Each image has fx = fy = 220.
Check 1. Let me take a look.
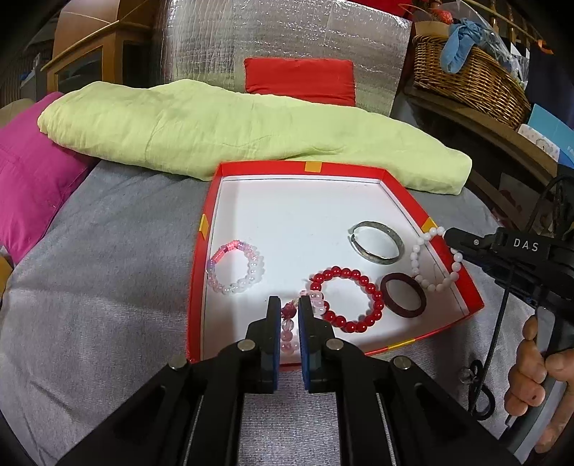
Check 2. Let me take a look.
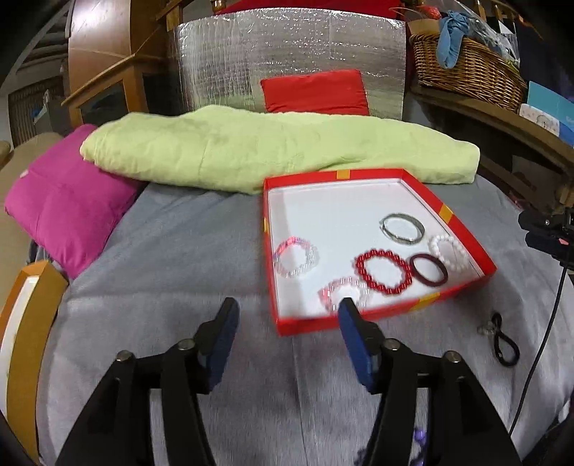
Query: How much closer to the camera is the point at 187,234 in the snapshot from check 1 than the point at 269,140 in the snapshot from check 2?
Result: 13.5 cm
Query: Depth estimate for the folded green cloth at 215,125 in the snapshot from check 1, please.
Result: 26.9 cm
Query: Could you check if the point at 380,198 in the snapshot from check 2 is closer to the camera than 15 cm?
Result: no
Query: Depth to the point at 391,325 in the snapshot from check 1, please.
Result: 16.1 cm
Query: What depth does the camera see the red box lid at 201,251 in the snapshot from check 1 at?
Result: 17.8 cm
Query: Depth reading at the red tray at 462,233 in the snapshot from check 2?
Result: 23.2 cm
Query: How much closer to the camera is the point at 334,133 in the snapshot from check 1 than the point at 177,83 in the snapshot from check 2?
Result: 32.7 cm
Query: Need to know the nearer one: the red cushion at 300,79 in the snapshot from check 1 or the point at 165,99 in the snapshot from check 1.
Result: the point at 165,99 in the snapshot from check 1
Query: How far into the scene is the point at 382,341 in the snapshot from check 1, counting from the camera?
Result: 15.1 cm
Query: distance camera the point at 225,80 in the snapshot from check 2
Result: 69.9 cm
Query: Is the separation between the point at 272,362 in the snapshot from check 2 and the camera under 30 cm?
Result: yes
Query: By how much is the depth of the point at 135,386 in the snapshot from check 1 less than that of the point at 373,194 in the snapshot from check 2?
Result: 23.6 cm
